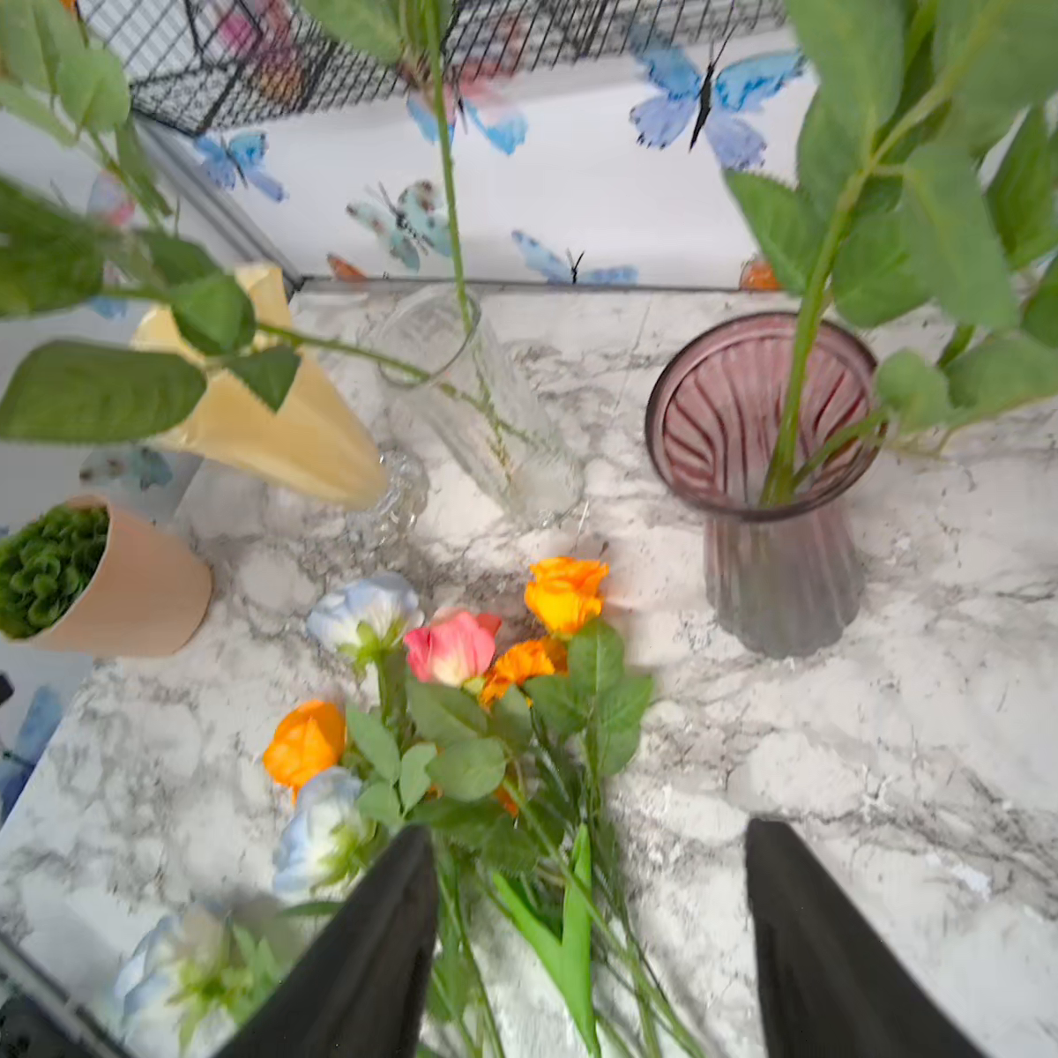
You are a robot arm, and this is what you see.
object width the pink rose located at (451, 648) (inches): 2.4
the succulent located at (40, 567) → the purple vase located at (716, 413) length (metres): 0.586
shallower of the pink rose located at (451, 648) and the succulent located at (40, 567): pink rose
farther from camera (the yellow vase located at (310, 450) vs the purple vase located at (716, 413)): yellow vase
